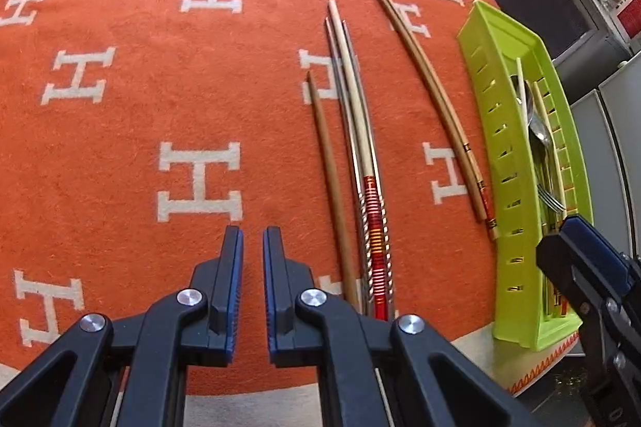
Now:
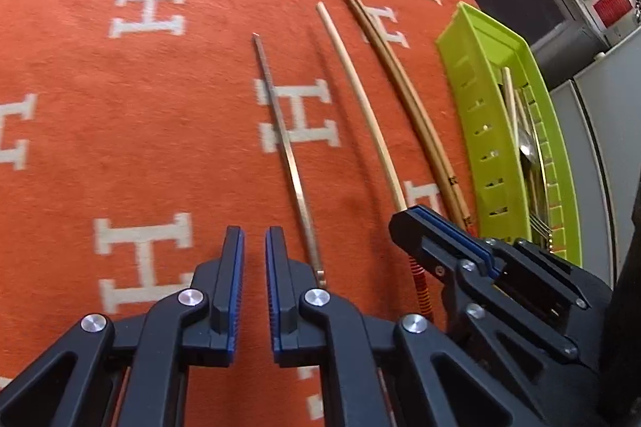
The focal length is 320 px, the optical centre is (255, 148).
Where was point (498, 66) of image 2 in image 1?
[512, 59]
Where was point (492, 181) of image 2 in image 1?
[503, 152]
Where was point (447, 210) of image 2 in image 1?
[461, 172]
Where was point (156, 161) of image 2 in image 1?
[215, 102]
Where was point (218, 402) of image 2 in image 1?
[246, 317]
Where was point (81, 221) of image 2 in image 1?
[147, 143]
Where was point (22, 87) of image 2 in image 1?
[102, 42]
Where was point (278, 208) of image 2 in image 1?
[313, 147]
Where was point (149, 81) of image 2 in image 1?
[212, 44]
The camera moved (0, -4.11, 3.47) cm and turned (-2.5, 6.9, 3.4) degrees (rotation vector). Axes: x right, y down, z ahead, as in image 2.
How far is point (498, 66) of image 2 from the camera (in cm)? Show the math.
Same point in image 1: (512, 59)
Lens distortion: too large to triangulate
Depth by eye ≈ 26.4 cm
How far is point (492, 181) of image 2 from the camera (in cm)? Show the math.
Same point in image 1: (503, 152)
Lens distortion: too large to triangulate
Depth by eye ≈ 17.9 cm
